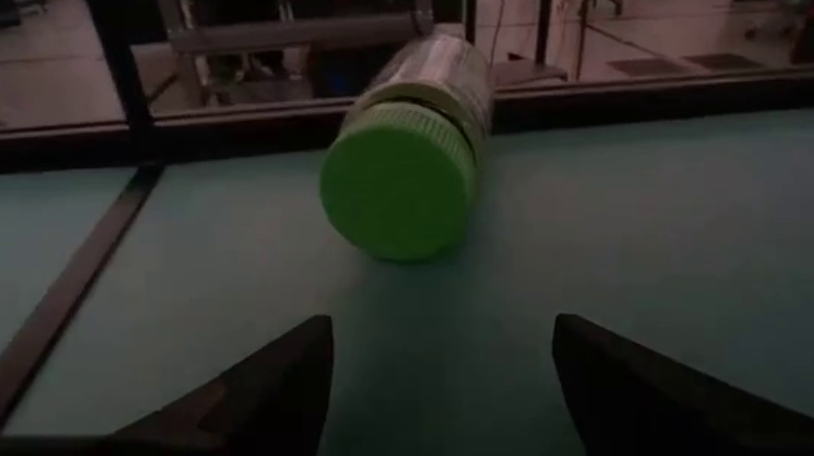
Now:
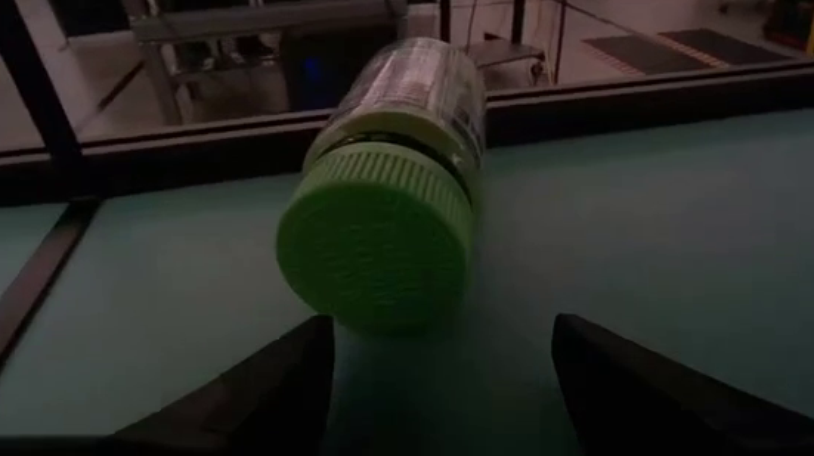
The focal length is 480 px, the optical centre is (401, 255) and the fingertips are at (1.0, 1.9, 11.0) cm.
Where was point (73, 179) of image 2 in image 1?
[142, 147]
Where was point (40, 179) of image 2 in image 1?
[115, 145]
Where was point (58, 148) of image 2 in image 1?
[131, 116]
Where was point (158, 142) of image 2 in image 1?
[218, 118]
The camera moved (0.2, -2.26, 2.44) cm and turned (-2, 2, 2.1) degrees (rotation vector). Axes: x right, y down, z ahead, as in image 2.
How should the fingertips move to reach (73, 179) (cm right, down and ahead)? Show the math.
Match in image 1: (142, 147)
Lens distortion: small
With the camera's turn undone = (142, 147) rotated by (2, -2, -2.1) degrees = (113, 137)
Disparity in y = 137 - 179 = -42 px
Pixels from centre = 137 - 255 = -118 px
Depth = (focal length * move down - pixels from centre * move ahead) / disparity = (480 * (-2.26) - (-118) * 2.44) / (-42) = (-1084.8 - (-287.92)) / (-42) = -796.88 / (-42) = 19.0 cm
Right of the camera ≈ -13.2 cm
Down from the camera ≈ -3.0 cm
Offset = (right, down, depth) - fingertips = (-13.2, -3.0, 19.0) - (1.0, 1.9, 11.0) = (-14.2, -4.9, 8.0) cm
Between the fingers? no
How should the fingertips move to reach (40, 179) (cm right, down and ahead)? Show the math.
Match in image 1: (115, 145)
Lens distortion: small
With the camera's turn undone = (115, 145) rotated by (2, -2, -2.1) degrees = (85, 136)
Disparity in x = 85 - 40 = 45 px
Pixels from centre = 85 - 401 = -316 px
Depth = (focal length * move right - pixels from centre * move ahead) / disparity = (480 * 0.2 - (-316) * 2.44) / 45 = (96 - (-771.04)) / 45 = 867.04 / 45 = 19.3 cm
Right of the camera ≈ -14.7 cm
Down from the camera ≈ -3.1 cm
Offset = (right, down, depth) - fingertips = (-14.7, -3.1, 19.3) - (1.0, 1.9, 11.0) = (-15.7, -5.0, 8.3) cm
Between the fingers? no
